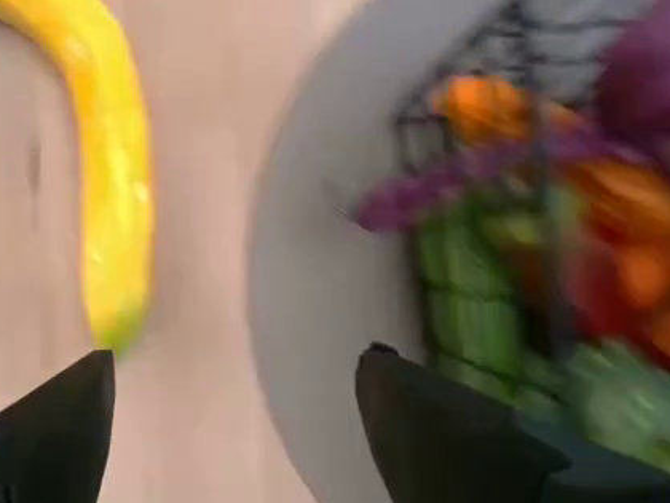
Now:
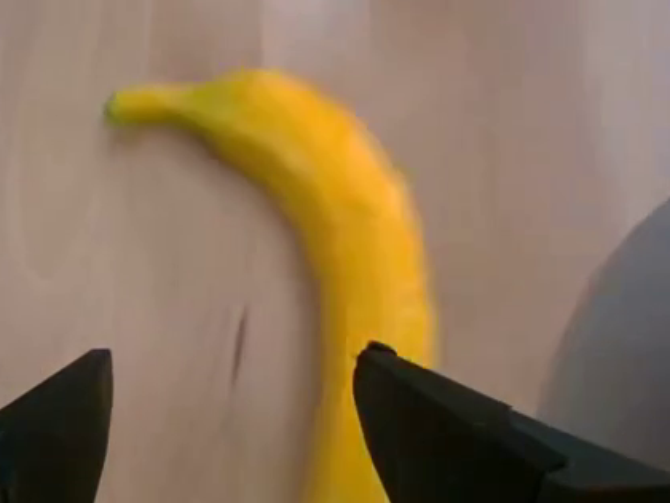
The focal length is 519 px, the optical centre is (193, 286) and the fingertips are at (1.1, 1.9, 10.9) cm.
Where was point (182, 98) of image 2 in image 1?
out of view
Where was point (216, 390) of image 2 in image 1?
[23, 208]
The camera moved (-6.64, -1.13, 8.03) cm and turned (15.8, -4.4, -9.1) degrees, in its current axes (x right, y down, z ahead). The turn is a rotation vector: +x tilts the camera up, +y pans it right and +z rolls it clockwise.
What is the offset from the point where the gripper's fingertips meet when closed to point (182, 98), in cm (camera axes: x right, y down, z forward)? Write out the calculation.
Match in image 1: out of view, so can't triangulate
Depth ≈ 19.0 cm
Right of the camera = (x − centre x) × depth / focal length = (182 − 193) × 19.0 / 519 = -0.4 cm
Down from the camera = (y − centre y) × depth / focal length = (98 − 286) × 19.0 / 519 = -6.9 cm
From the fingertips = (right, down, depth) − fingertips = (-0.4, -6.9, 19.0) − (1.1, 1.9, 10.9) = (-1.5, -8.8, 8.1) cm
Between the fingers? no
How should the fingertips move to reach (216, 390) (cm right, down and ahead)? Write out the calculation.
Match in image 1: (23, 208)
Lens distortion: small
Corrected for the turn = (23, 208) rotated by (-15.8, 4.4, 9.1) degrees = (70, 330)
Shift in x = 70 − 216 = -146 px
Pixels from centre = 70 − 193 = -123 px
Depth = (focal length × move right − pixels from centre × move ahead) / shift = (519 × (-6.64) − (-123) × 8.03) / (-146) = (-3446.16 − (-987.69)) / (-146) = -2458.47 / (-146) = 16.8 cm
Right of the camera = (x − centre x) × depth / focal length = (216 − 193) × 16.8 / 519 = 0.7 cm
Down from the camera = (y − centre y) × depth / focal length = (390 − 286) × 16.8 / 519 = 3.4 cm
From the fingertips = (right, down, depth) − fingertips = (0.7, 3.4, 16.8) − (1.1, 1.9, 10.9) = (-0.4, 1.5, 5.9) cm
Between the fingers? no
